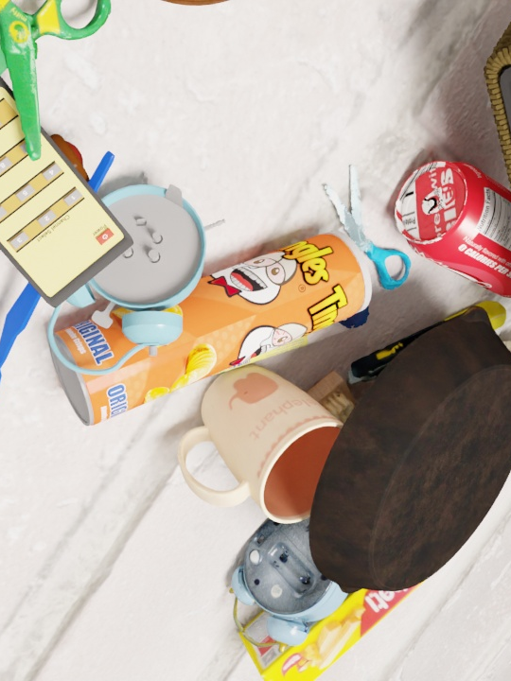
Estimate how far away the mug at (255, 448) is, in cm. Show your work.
Edges: (184, 435), (318, 483)
Real size across the line of sight ≈ 10.3 cm
Apparent size = √((318 − 184)² + (483 − 435)²) = 142 px
Focal length ≈ 870 px
Distance = focal length × real size / apparent size = 870 × 10.3 / 142 = 63.1 cm
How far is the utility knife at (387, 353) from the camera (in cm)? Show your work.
Edges: (348, 371), (505, 309)
Real size across the line of sight ≈ 14.4 cm
Apparent size = √((505 − 348)² + (371 − 309)²) = 169 px
Distance = focal length × real size / apparent size = 870 × 14.4 / 169 = 74.1 cm
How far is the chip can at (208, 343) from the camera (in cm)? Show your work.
Edges: (55, 371), (372, 278)
Real size across the line of sight ≈ 21.9 cm
Apparent size = √((372 − 55)² + (371 − 278)²) = 330 px
Distance = focal length × real size / apparent size = 870 × 21.9 / 330 = 57.7 cm
